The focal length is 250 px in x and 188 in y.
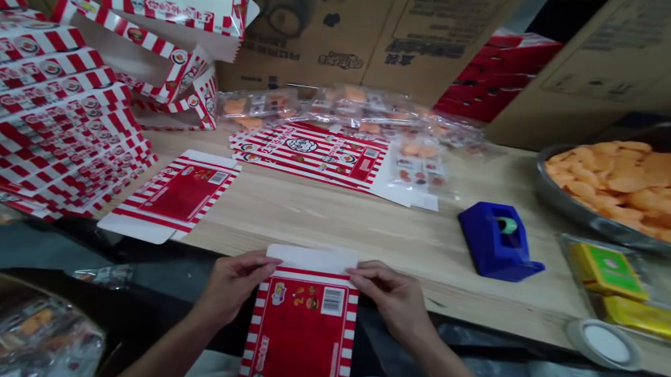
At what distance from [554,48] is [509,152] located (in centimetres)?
35.7

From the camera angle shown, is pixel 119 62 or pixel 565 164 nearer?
pixel 119 62

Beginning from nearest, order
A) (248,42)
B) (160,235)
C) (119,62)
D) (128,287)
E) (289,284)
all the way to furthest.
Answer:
1. (289,284)
2. (160,235)
3. (119,62)
4. (248,42)
5. (128,287)

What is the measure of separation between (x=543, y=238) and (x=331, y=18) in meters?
0.739

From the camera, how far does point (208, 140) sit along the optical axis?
559 mm

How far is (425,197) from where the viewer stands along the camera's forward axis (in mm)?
567

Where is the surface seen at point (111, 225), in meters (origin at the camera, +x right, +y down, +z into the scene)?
(-0.369, 0.084, 0.357)

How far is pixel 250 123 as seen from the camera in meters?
0.631

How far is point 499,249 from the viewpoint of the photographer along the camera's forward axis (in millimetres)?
448

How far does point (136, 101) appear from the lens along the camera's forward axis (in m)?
0.449

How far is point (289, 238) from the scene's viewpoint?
0.415 meters

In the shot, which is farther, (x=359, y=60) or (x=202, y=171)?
(x=359, y=60)

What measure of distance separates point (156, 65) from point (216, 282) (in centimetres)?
63.9

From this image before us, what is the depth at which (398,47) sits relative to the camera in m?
0.616

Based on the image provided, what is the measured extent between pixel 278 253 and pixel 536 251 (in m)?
0.458

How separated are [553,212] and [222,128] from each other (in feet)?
2.570

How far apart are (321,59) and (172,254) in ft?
3.517

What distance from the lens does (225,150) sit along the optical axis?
544 millimetres

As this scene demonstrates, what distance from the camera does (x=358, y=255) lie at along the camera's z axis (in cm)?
40.9

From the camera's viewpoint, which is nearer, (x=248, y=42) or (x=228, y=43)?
(x=228, y=43)

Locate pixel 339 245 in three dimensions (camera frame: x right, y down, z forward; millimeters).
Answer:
(3, 122, 427)

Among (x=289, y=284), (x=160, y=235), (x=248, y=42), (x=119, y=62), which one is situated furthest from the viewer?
(x=248, y=42)

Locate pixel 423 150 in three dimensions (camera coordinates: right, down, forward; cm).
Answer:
(21.1, -12.7, 67.8)
